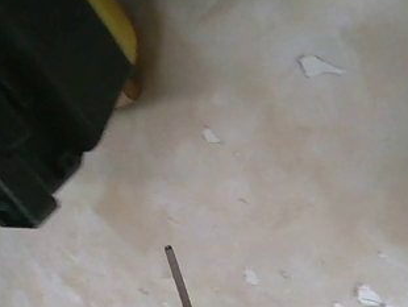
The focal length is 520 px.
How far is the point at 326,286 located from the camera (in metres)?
0.164

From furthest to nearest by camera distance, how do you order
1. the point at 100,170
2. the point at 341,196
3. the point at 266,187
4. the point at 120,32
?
the point at 100,170 > the point at 120,32 > the point at 266,187 > the point at 341,196

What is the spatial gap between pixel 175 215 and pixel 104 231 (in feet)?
0.187

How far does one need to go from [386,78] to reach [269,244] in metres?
0.069

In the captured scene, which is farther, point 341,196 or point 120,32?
point 120,32

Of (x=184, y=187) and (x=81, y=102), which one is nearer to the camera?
(x=81, y=102)

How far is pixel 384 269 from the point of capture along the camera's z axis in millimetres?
149

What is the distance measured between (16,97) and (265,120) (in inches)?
3.19

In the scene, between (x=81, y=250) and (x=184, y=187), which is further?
(x=81, y=250)

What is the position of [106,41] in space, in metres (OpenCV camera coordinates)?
(-0.035, -0.041, 0.192)

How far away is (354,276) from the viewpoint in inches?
6.17

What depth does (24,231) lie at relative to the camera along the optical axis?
329mm

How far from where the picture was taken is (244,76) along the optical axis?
0.609ft

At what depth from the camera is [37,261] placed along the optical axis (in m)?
0.317

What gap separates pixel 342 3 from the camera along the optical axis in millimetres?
155

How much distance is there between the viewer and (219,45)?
19.3 cm

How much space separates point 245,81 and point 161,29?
0.170ft

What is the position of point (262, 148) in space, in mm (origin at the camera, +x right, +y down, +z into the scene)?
(20, -2, 181)

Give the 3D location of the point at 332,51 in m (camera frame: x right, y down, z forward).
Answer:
(0.039, -0.031, 0.159)

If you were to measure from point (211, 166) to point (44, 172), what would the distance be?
63 mm

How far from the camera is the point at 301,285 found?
0.563 ft

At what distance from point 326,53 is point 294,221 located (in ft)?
0.182

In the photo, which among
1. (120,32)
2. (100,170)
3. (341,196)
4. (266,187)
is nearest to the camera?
(341,196)
